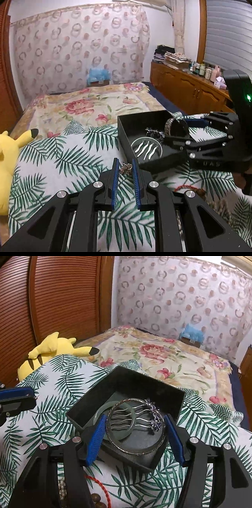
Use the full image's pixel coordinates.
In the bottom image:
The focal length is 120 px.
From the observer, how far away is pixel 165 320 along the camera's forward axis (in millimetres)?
1670

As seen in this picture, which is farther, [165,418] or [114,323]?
[114,323]

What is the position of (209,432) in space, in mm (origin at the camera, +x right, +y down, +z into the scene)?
(152, 92, 167)

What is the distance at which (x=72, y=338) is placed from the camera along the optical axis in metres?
0.787

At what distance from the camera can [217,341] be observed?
136.0 centimetres

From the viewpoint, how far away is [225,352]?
134.7 cm

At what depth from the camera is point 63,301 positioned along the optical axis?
2.336ft

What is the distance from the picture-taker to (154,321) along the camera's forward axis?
5.839 feet

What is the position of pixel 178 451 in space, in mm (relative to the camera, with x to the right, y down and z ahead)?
(37, 50, 69)

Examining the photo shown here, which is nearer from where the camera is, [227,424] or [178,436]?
[178,436]

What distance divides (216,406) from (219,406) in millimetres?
19

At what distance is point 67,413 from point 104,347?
2.834 feet

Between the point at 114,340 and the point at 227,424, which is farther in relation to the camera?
the point at 114,340

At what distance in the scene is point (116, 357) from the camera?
86.3 cm

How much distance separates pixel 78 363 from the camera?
1.059ft

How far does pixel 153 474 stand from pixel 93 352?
2.282 feet

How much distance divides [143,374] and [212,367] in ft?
3.274
